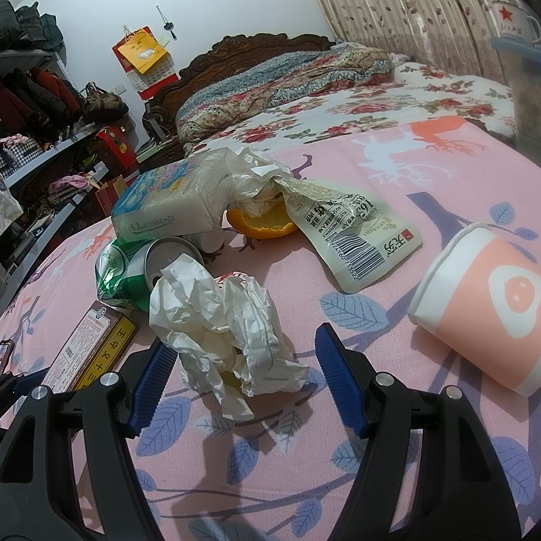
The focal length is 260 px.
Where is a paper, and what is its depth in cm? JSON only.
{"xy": [221, 326], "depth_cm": 10.3}
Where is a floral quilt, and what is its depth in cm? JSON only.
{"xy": [420, 93], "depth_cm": 66.1}
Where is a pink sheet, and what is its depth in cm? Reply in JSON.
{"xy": [274, 476], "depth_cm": 9.3}
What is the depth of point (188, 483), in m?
0.10
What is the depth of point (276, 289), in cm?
18.1
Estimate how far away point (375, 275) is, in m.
0.15
